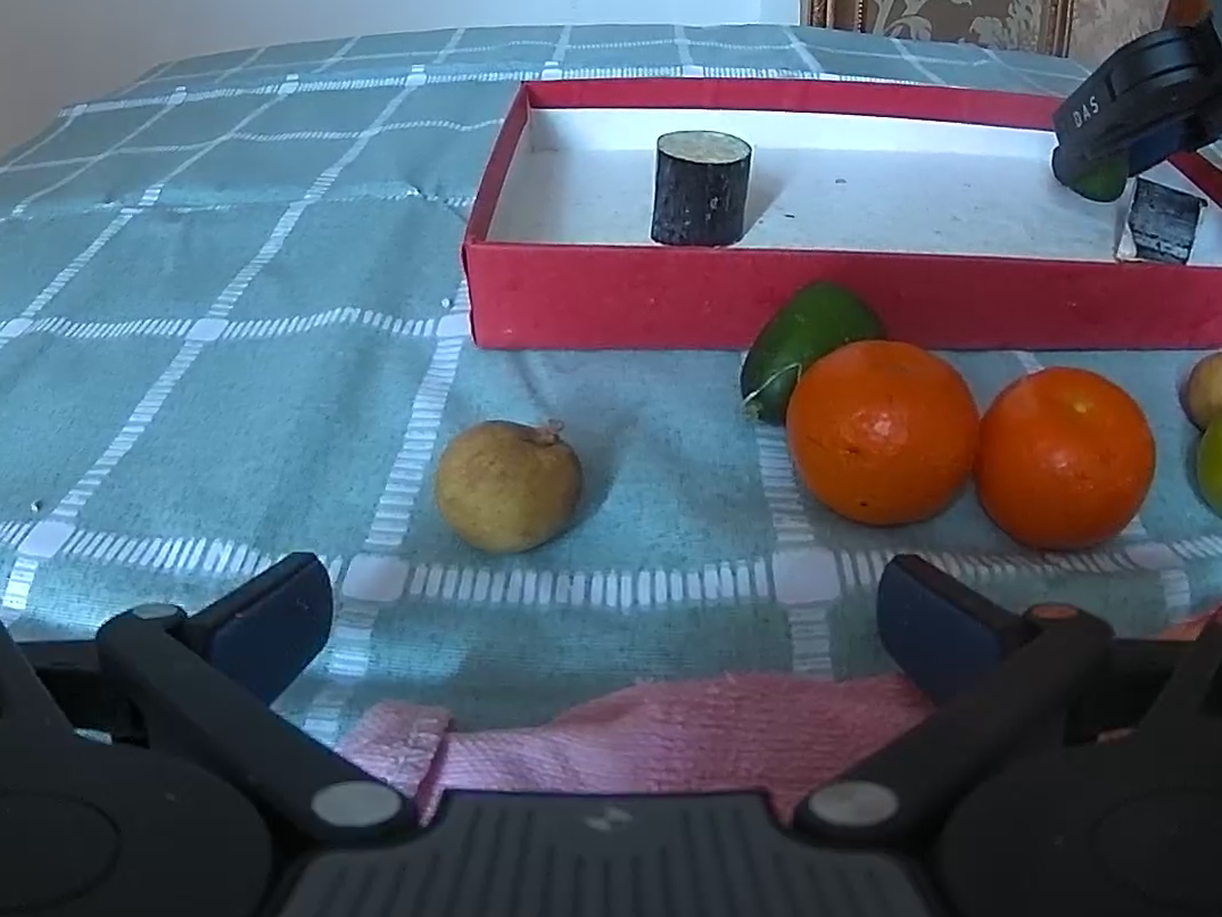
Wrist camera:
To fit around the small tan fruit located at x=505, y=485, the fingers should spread 31 mm.
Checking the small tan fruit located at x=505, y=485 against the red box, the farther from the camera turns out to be the red box.
